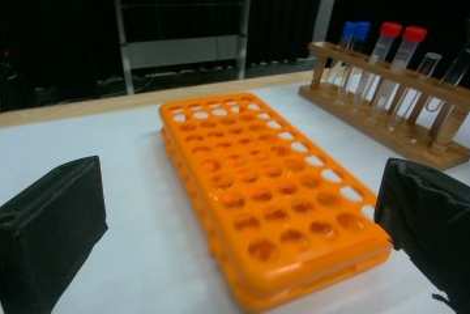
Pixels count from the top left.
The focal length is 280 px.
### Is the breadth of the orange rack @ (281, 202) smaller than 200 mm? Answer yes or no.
yes

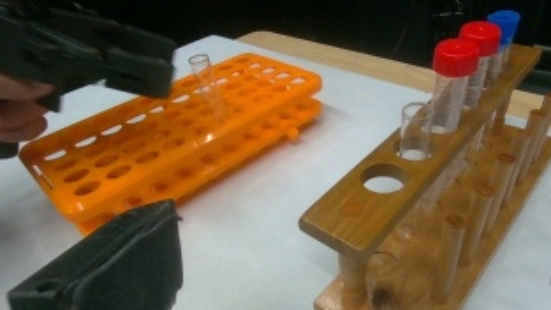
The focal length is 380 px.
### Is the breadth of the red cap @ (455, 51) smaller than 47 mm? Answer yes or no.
yes

